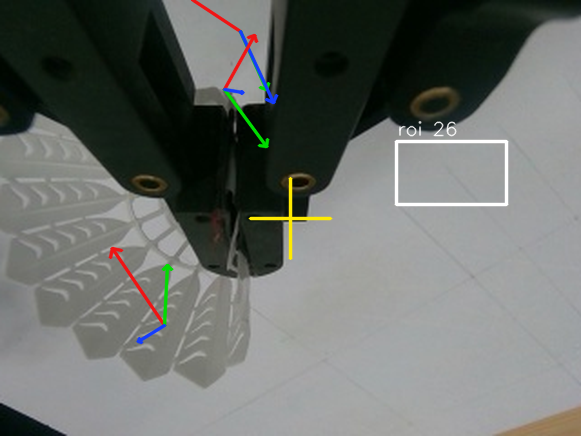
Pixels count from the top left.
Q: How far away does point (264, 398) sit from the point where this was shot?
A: Maybe 326 mm.
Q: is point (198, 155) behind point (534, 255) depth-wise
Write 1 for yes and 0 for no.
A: 0
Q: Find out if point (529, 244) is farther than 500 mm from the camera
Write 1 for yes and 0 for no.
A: 0
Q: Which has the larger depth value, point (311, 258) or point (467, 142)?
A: Point (311, 258) lies farther out.
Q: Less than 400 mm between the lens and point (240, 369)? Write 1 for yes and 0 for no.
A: 1
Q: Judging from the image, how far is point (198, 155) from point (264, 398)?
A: I get 292 mm.
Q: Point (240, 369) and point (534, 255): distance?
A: Estimated: 217 mm.
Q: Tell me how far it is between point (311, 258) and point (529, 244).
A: ~121 mm
